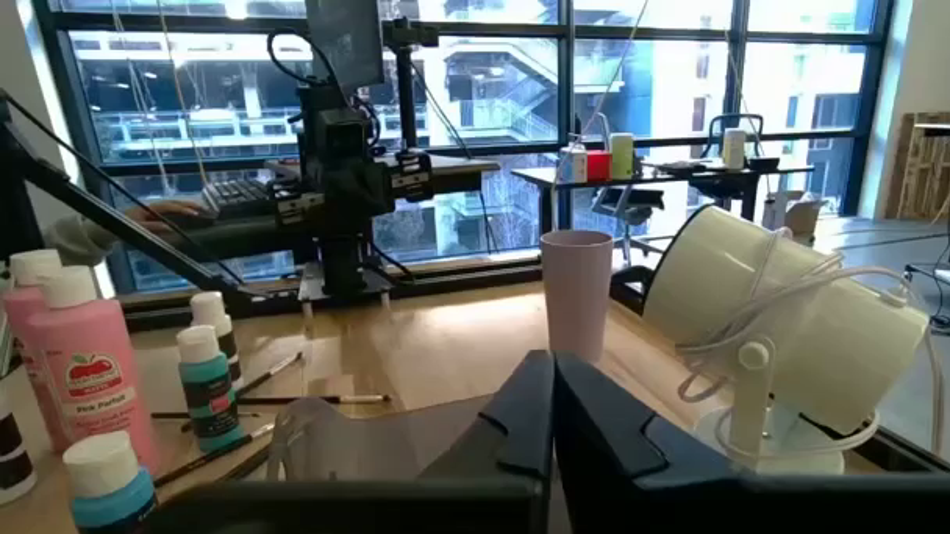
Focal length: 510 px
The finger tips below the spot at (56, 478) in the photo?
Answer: no
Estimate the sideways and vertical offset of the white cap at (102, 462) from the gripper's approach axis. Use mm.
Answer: 213 mm left / 114 mm down
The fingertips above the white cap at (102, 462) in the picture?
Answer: yes
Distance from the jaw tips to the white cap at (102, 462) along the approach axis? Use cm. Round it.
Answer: 10 cm
